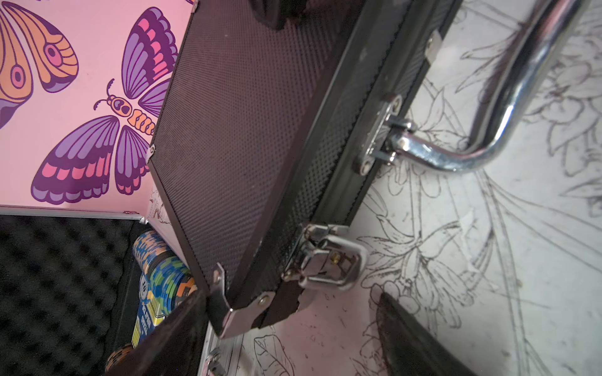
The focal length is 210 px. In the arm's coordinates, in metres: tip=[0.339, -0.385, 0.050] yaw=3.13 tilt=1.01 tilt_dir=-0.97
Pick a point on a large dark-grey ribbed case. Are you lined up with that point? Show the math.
Large dark-grey ribbed case: at (272, 105)
Going straight down, the gripper lands at: (291, 303)
Error right in the picture ≈ 0.015 m (measured in the arm's xy plane; from this camera angle, the point appears left of the landing spot)
Error up in the picture ≈ 0.076 m
Picture right, in the arm's axes = (cos(yaw), sin(yaw)) = (cos(3.13), sin(3.13)) = (-1.000, 0.012)
Picture up, in the arm's axes = (-sin(yaw), cos(yaw)) = (-0.012, -1.000)
Move = error right × picture right + error up × picture up = 0.015 × (-1.000, 0.012) + 0.076 × (-0.012, -1.000) = (-0.016, -0.076) m
Target = tip + move = (0.339, -0.385) + (-0.016, -0.076) = (0.323, -0.461) m
Length of the move = √((-0.016)² + (-0.076)²) = 0.078 m
Lined up (within 0.02 m)? 0.078 ≥ 0.02, so no
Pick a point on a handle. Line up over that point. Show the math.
Handle: at (534, 54)
Going straight down, the gripper lands at: (291, 303)
Error right in the picture ≈ 0.098 m
Error up in the picture ≈ 0.089 m
Picture right, in the arm's axes = (cos(yaw), sin(yaw)) = (cos(3.13), sin(3.13)) = (-1.000, 0.012)
Picture up, in the arm's axes = (-sin(yaw), cos(yaw)) = (-0.012, -1.000)
Move = error right × picture right + error up × picture up = 0.098 × (-1.000, 0.012) + 0.089 × (-0.012, -1.000) = (-0.099, -0.088) m
Target = tip + move = (0.339, -0.385) + (-0.099, -0.088) = (0.240, -0.473) m
Length of the move = √((-0.099)² + (-0.088)²) = 0.132 m
Lined up to begin with (within 0.02 m)? 0.132 ≥ 0.02, so no
